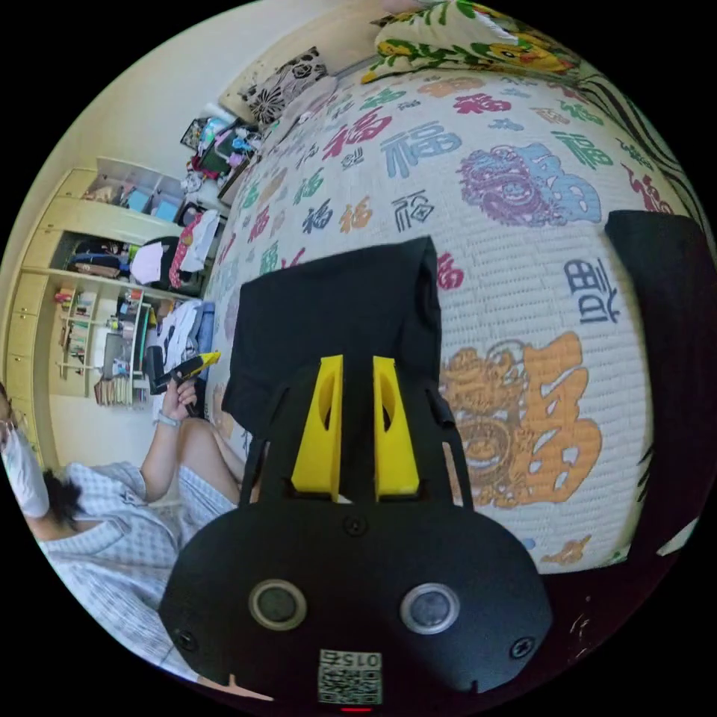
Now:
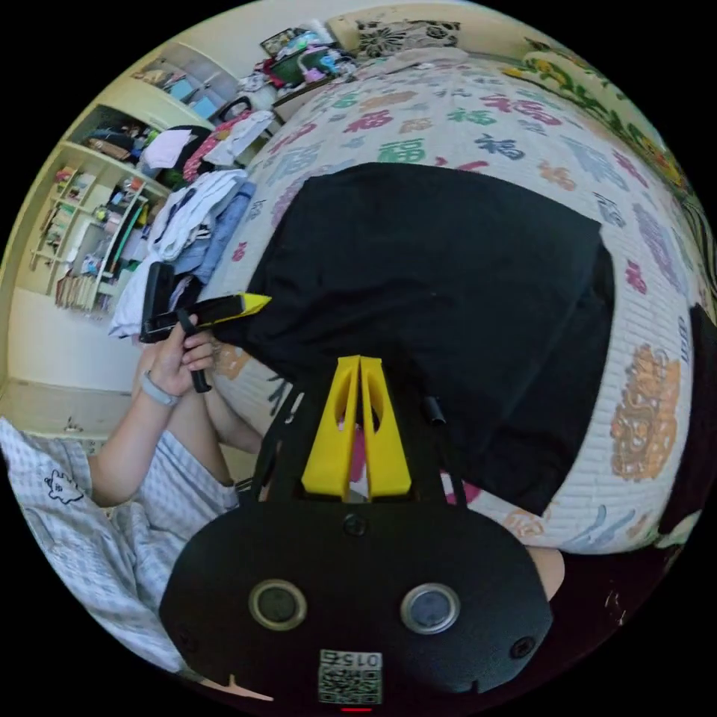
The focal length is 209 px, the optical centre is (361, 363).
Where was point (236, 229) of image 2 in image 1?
[212, 342]
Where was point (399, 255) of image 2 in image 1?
[264, 358]
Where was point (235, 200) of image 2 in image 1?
[204, 319]
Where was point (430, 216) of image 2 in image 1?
[272, 325]
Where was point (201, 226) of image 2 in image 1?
[187, 349]
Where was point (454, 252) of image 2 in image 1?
[280, 349]
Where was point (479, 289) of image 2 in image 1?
[291, 371]
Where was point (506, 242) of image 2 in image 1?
[300, 329]
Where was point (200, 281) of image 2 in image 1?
[202, 380]
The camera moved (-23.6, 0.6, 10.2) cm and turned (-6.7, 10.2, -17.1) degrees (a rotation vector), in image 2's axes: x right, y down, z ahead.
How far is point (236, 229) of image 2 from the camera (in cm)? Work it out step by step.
Match in image 1: (212, 342)
Lens distortion: too large to triangulate
Depth: about 34.5 cm
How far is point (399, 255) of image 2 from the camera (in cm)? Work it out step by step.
Match in image 1: (264, 358)
Lens distortion: too large to triangulate
Depth: about 18.5 cm
